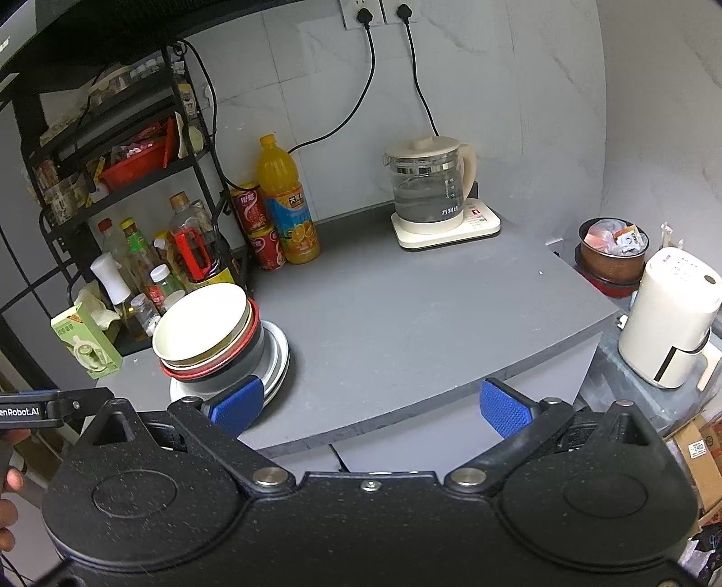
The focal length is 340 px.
The physical width of the orange juice bottle seen at (276, 176) comes out to 3.1 inches.
The orange juice bottle seen at (276, 176) lies at roughly 23.6 inches from the camera.
The camera is separated from the small pot seen at (613, 267) by 28.4 inches.
